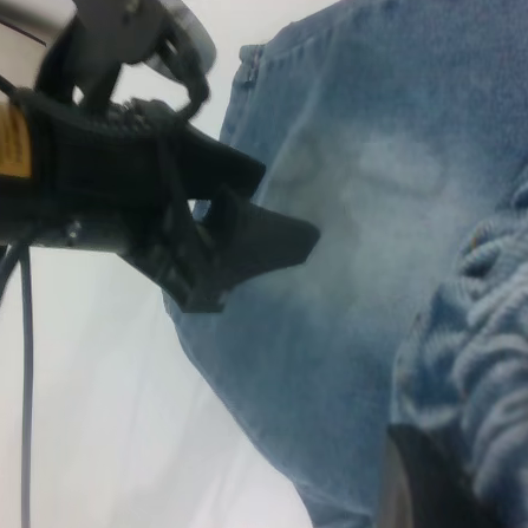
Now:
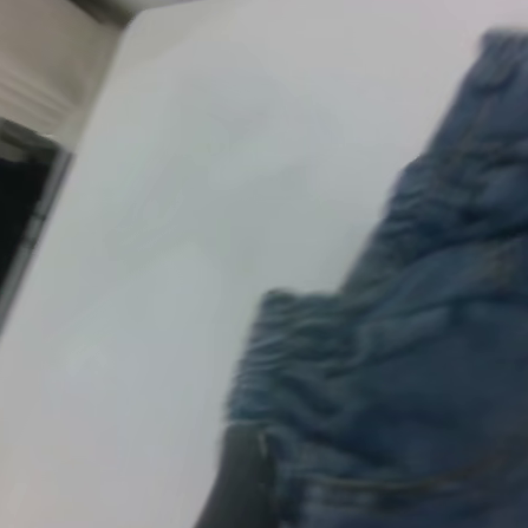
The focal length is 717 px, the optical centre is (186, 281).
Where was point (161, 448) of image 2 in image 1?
[97, 365]
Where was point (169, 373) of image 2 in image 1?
[100, 311]
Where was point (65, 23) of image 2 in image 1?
[16, 48]
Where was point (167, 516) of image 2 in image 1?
[103, 411]
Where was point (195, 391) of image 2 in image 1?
[116, 319]
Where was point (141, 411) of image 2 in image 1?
[84, 343]
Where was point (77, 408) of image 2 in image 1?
[45, 352]
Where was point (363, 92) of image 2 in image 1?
[210, 81]
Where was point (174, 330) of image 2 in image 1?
[102, 278]
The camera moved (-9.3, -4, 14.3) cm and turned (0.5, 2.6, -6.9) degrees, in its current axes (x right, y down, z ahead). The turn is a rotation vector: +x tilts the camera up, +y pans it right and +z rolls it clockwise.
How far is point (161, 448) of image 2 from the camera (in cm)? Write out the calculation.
In image 1: (97, 365)
Lens distortion: small
Without the rotation = (97, 365) rotated by (-0.5, -2.6, 6.9) degrees = (54, 359)
Parallax in x = 54 - 161 = -107 px
Pixels from centre = 54 - 186 = -132 px
Depth = (focal length * move right - pixels from centre * move ahead) / parallax = (717 * (-9.3) - (-132) * 14.3) / (-107) = (-6668.1 - (-1887.6)) / (-107) = -4780.5 / (-107) = 44.7 cm
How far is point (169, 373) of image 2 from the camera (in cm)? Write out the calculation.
In image 1: (100, 311)
Lens distortion: small
Without the rotation = (100, 311) rotated by (-0.5, -2.6, 6.9) degrees = (63, 305)
Parallax in x = 63 - 169 = -106 px
Pixels from centre = 63 - 186 = -123 px
Depth = (focal length * move right - pixels from centre * move ahead) / parallax = (717 * (-9.3) - (-123) * 14.3) / (-106) = (-6668.1 - (-1758.9)) / (-106) = -4909.2 / (-106) = 46.3 cm
